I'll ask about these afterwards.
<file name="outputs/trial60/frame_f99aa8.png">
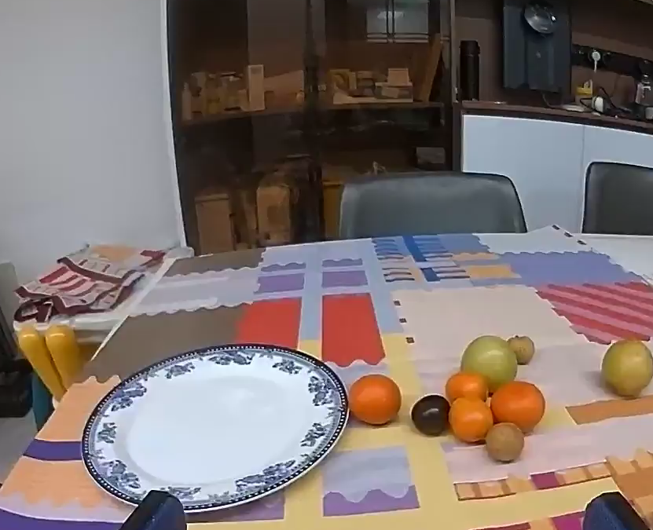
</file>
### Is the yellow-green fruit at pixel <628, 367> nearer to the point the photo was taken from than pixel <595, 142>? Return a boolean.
true

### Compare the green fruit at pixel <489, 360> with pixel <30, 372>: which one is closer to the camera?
the green fruit at pixel <489, 360>

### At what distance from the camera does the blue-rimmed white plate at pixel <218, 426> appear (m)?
~0.359 m

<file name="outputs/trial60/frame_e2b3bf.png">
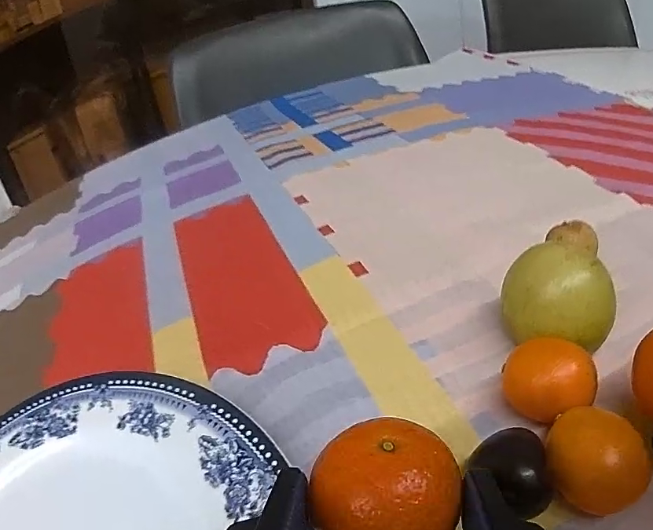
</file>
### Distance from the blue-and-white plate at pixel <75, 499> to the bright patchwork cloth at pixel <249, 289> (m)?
~0.140 m

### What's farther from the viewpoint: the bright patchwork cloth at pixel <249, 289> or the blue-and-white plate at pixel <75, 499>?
the bright patchwork cloth

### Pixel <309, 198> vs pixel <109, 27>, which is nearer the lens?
pixel <309, 198>

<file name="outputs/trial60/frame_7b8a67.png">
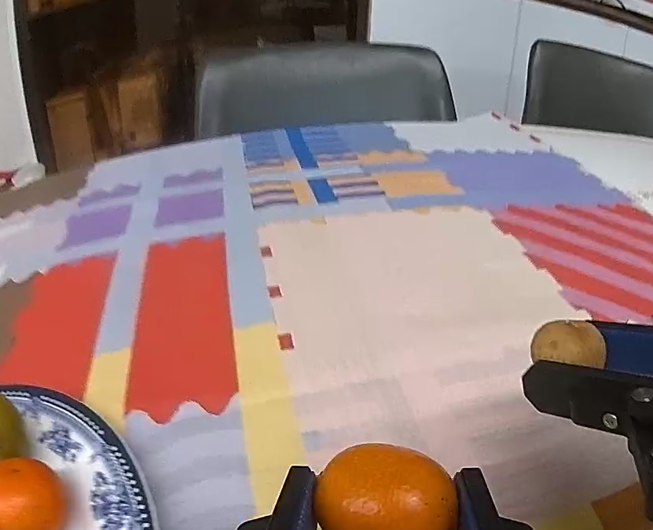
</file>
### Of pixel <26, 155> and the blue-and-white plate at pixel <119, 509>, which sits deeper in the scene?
pixel <26, 155>

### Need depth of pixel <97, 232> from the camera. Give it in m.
~0.389 m

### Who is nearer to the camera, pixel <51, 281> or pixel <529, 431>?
pixel <529, 431>

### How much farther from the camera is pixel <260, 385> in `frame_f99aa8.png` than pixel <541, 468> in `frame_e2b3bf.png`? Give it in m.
0.289 m

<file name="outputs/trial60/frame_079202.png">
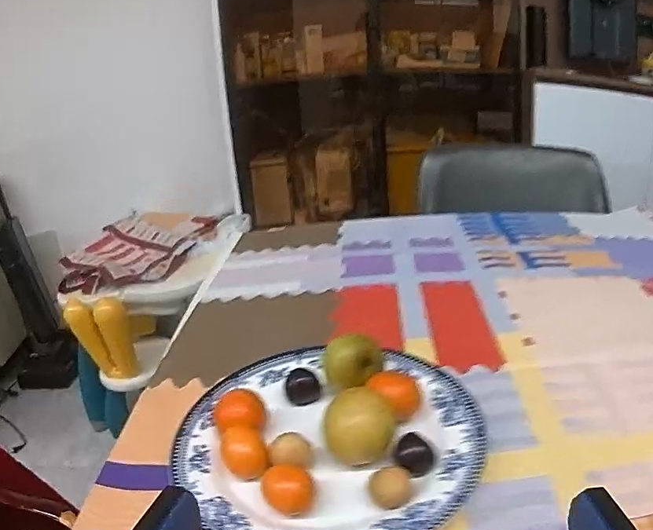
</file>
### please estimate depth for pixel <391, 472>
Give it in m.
~0.259 m

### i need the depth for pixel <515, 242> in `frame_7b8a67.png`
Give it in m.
~0.357 m

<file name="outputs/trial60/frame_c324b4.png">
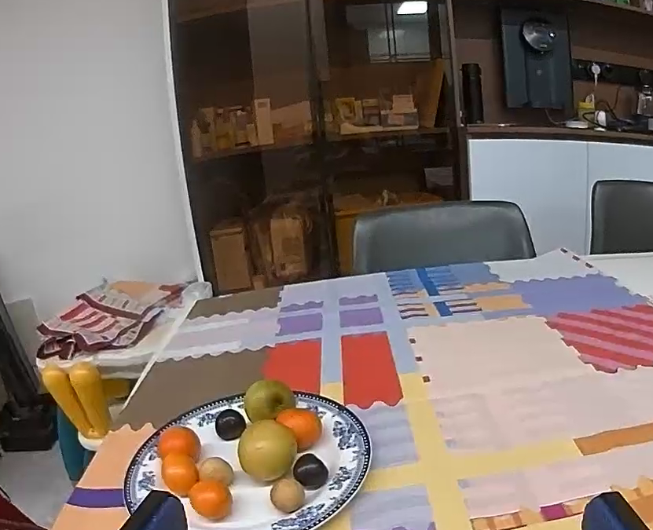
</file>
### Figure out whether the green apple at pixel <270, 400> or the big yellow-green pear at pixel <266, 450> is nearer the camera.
the big yellow-green pear

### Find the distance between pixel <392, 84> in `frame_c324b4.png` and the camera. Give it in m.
~1.515 m

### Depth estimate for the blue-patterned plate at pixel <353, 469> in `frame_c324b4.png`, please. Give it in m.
~0.354 m

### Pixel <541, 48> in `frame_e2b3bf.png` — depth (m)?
~0.820 m

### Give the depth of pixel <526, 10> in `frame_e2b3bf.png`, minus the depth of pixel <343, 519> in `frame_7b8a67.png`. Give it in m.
0.708 m

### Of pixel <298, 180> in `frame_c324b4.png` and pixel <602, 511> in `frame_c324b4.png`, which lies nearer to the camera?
pixel <602, 511> in `frame_c324b4.png`

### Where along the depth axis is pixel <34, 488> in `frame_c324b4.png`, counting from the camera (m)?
~1.444 m

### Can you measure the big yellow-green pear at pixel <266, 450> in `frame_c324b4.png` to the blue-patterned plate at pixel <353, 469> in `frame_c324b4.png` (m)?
~0.070 m

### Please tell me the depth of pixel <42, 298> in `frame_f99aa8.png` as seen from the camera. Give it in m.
~1.329 m

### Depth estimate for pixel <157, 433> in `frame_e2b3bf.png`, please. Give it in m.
~0.178 m

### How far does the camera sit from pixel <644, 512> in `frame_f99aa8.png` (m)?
~0.228 m

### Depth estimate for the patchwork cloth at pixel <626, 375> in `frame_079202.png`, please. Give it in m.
~0.349 m

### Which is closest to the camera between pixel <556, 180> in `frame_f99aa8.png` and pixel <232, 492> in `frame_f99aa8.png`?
pixel <232, 492> in `frame_f99aa8.png`

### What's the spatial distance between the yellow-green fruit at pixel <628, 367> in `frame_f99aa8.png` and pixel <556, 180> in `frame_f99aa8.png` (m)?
~1.141 m

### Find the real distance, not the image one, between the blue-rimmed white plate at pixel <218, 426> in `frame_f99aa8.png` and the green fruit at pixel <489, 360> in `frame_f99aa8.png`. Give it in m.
~0.224 m

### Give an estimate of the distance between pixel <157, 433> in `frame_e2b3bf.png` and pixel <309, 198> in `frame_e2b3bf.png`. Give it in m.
~0.200 m

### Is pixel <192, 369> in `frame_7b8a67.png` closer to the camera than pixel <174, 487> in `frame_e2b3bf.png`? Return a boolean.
false

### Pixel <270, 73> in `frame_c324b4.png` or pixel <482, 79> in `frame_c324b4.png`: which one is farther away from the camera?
pixel <482, 79> in `frame_c324b4.png`

